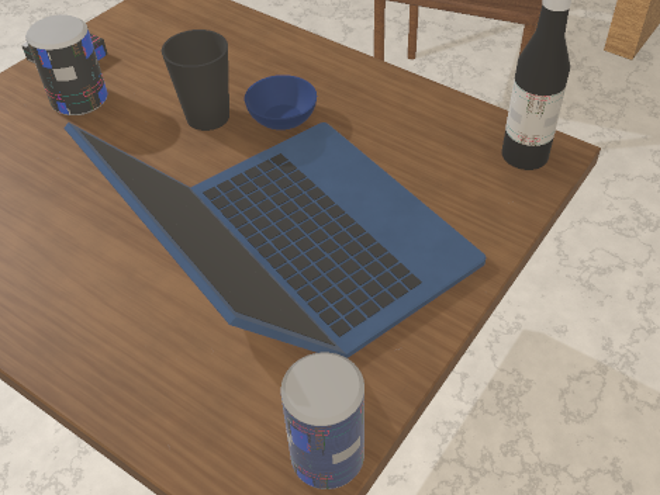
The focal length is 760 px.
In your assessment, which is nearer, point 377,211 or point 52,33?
point 377,211

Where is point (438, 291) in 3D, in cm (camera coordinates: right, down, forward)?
(11.5, 4.7, 80.1)

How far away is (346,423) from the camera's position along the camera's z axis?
1.951 ft

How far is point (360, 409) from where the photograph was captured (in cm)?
60.5

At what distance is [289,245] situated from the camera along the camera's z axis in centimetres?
84.9

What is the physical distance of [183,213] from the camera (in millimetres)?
775

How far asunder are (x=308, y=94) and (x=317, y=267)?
0.949ft

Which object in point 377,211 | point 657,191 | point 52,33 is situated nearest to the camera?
point 377,211

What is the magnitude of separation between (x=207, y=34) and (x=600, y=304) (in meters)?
1.198

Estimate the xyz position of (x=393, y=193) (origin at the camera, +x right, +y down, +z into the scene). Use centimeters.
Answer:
(7.5, -6.4, 89.7)

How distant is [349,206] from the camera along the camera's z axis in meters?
0.886

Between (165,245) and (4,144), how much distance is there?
455mm

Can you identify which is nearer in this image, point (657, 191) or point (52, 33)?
point (52, 33)

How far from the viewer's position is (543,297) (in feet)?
5.864

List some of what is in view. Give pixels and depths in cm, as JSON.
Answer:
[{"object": "cup", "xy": [200, 80], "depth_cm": 93.1}, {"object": "can", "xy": [324, 419], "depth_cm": 58.4}, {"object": "bottle", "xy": [539, 85], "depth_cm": 83.8}, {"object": "bowl", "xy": [280, 101], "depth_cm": 102.6}]

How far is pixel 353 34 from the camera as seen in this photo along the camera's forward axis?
99.94 inches

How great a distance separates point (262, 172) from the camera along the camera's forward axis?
928mm

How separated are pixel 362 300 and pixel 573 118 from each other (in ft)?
5.393
